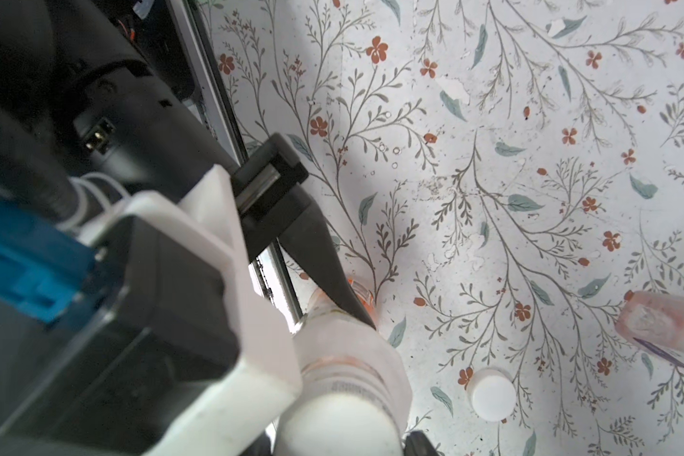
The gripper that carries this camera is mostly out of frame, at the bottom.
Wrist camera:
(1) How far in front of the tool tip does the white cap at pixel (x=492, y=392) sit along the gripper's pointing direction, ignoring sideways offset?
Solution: 0.144 m
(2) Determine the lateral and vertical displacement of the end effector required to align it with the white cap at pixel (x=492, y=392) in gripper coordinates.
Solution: 0.134 m right and 0.128 m down
